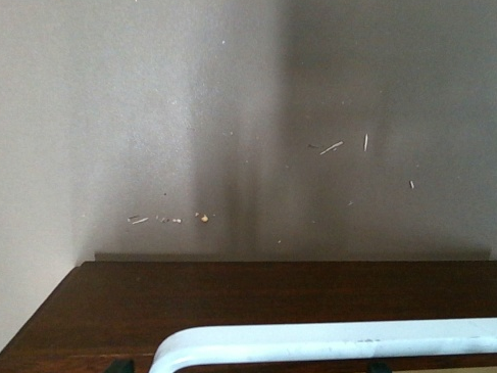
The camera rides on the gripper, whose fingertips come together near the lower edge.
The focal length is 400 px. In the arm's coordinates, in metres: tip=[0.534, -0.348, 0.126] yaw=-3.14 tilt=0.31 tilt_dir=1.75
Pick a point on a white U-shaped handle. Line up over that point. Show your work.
White U-shaped handle: at (239, 344)
Going straight down, the gripper lands at: (250, 371)
Error right in the image: about -0.003 m
Error up in the image: about 0.030 m
Image right, in the arm's axes = (cos(yaw), sin(yaw)) = (cos(-3.14), sin(-3.14)) = (-1.000, -0.002)
Image up, in the arm's axes = (-sin(yaw), cos(yaw)) = (0.002, -1.000)
Move = error right * image right + error up * image up = -0.003 * (-1.000, -0.002) + 0.030 * (0.002, -1.000) = (0.003, -0.030) m
New position = tip + move = (0.534, -0.348) + (0.003, -0.030) = (0.537, -0.378) m
Distance to move = sqrt(0.003^2 + (-0.030)^2) = 0.030 m
Already lined up (within 0.02 m)? 0.030 >= 0.02, so no
